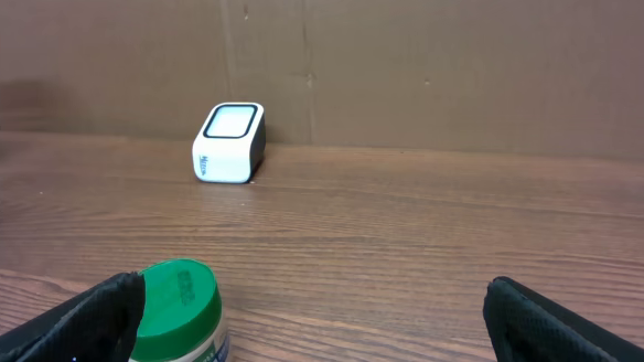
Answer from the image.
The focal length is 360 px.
How far does the hand need to go straight ahead to be even with the green-lidded jar? (in centimetres) 7.9 cm
My fingers vs the green-lidded jar: how far apart, left to right? (in centimetres) left 8.0 cm
Am I supposed to move up or down in my camera frame to point at the green-lidded jar? down
